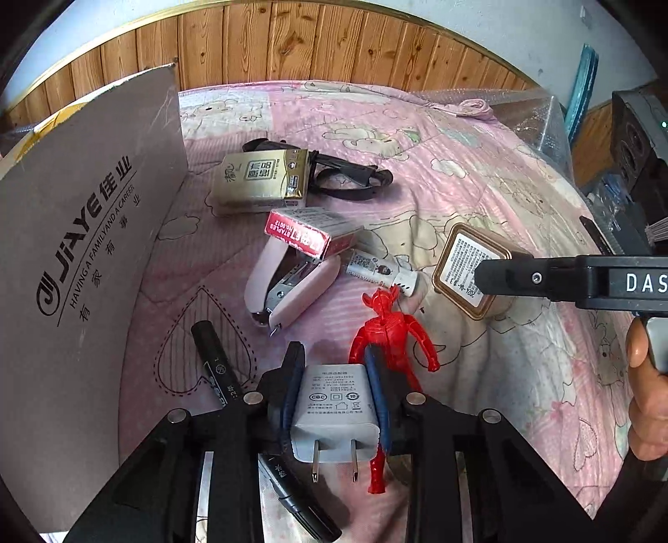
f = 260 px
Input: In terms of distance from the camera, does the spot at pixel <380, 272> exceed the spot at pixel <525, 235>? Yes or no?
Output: No.
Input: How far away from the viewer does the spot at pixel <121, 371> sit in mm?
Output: Around 107mm.
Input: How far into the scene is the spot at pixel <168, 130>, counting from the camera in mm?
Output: Around 148mm.
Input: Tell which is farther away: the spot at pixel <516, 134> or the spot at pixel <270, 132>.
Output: The spot at pixel <516, 134> is further.
